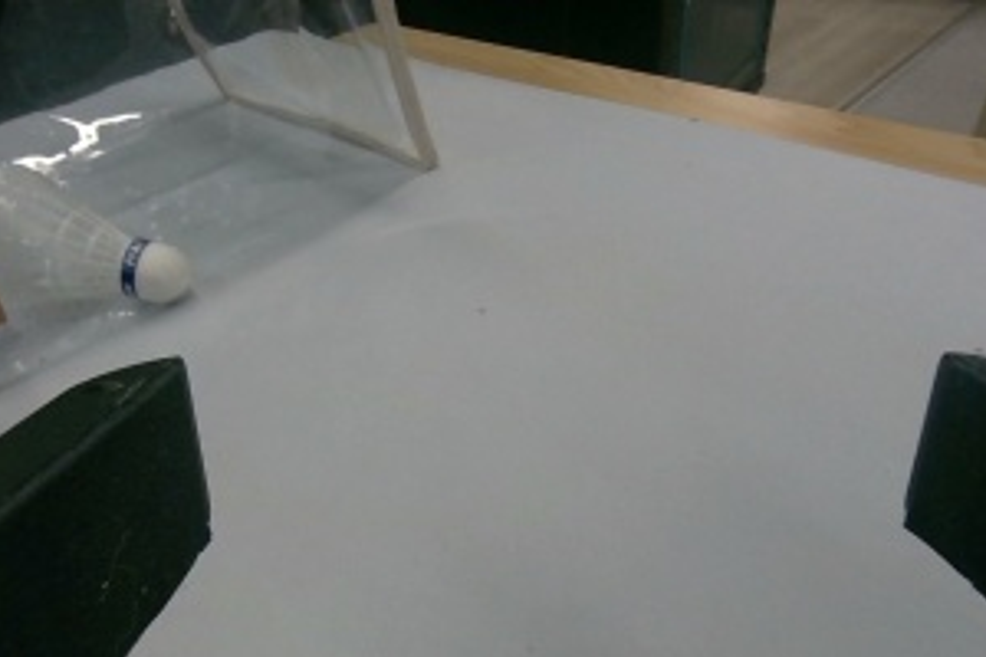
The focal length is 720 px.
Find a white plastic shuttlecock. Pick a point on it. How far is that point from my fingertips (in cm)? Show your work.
Where the fingertips would meet: pixel (561, 435), depth ≈ 11.2 cm
White plastic shuttlecock: pixel (64, 257), depth ≈ 28.8 cm
Forward = object depth - fingertip depth = 28.8 - 11.2 = 17.6 cm
Right of the fingertips ≈ -18.8 cm
Down from the fingertips ≈ -6.2 cm
Distance = sqrt(forward^2 + right^2 + down^2) = sqrt(17.6^2 + (-18.8)^2 + (-6.2)^2) = 26.5 cm
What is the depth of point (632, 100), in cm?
47.9
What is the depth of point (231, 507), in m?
0.226
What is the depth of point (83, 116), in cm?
48.8
